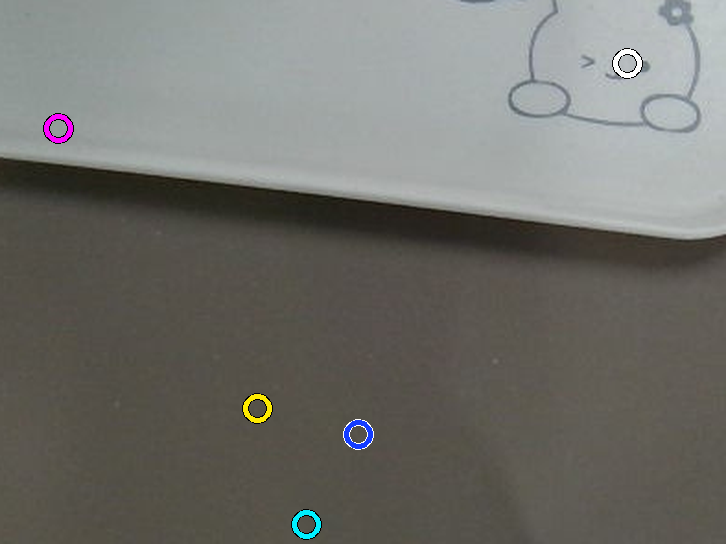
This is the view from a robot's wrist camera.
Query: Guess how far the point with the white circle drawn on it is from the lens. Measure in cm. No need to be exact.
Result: 27cm.
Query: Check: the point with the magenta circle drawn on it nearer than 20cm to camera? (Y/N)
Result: N.
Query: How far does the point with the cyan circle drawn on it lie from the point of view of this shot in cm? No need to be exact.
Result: 26cm.
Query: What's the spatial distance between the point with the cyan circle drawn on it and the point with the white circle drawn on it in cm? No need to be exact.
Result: 18cm.
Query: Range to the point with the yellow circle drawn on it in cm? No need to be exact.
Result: 27cm.
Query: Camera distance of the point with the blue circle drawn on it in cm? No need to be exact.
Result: 26cm.
